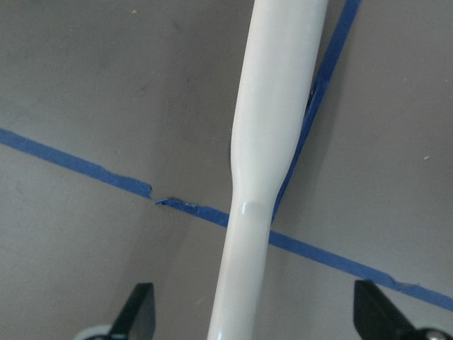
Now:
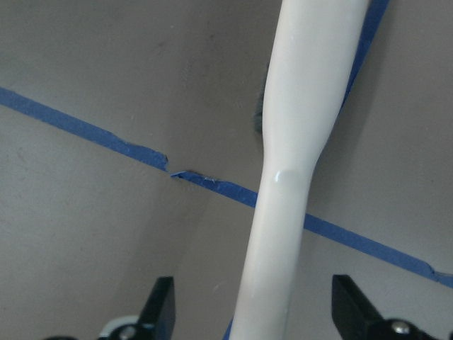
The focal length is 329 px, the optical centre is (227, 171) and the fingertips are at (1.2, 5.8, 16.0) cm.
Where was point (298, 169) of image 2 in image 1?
[261, 201]
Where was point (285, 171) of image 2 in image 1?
[249, 202]
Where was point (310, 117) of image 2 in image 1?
[270, 156]
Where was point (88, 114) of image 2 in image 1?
[80, 150]
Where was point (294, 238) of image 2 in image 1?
[259, 260]
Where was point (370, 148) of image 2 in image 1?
[332, 174]
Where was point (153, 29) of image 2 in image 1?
[136, 75]
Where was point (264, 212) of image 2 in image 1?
[232, 239]
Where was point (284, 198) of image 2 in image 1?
[249, 227]
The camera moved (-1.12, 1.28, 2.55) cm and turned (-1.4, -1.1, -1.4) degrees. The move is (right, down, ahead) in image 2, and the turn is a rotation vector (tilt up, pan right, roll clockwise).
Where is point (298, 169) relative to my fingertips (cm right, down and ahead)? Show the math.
In image 1: (261, 201)
Lens distortion: small
Without the rotation = (261, 201) rotated by (1.4, 1.1, 1.4) degrees = (267, 194)
Parallax in x = 267 - 298 = -31 px
Pixels from centre = 267 - 227 = 40 px
Depth = (focal length * move right - pixels from centre * move ahead) / parallax = (329 * (-1.12) - 40 * 2.55) / (-31) = (-368.48 - 102) / (-31) = -470.48 / (-31) = 15.2 cm
Right of the camera = (x - centre x) * depth / focal length = (298 - 227) * 15.2 / 329 = 3.3 cm
Down from the camera = (y - centre y) * depth / focal length = (169 - 171) * 15.2 / 329 = -0.1 cm
Offset = (right, down, depth) - fingertips = (3.3, -0.1, 15.2) - (1.2, 5.8, 16.0) = (2.1, -5.9, -0.8) cm
If I closed now, would that point be between the fingertips? no
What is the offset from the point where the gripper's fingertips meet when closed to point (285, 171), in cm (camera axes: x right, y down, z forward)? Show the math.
In image 1: (249, 202)
Lens distortion: small
Without the rotation = (249, 202) rotated by (1.4, 1.1, 1.4) degrees = (255, 195)
Parallax in x = 255 - 285 = -30 px
Pixels from centre = 255 - 227 = 28 px
Depth = (focal length * move right - pixels from centre * move ahead) / parallax = (329 * (-1.12) - 28 * 2.55) / (-30) = (-368.48 - 71.4) / (-30) = -439.88 / (-30) = 14.7 cm
Right of the camera = (x - centre x) * depth / focal length = (285 - 227) * 14.7 / 329 = 2.6 cm
Down from the camera = (y - centre y) * depth / focal length = (171 - 171) * 14.7 / 329 = 0.0 cm
Offset = (right, down, depth) - fingertips = (2.6, 0.0, 14.7) - (1.2, 5.8, 16.0) = (1.4, -5.8, -1.3) cm
If I closed now, would that point be between the fingertips? no
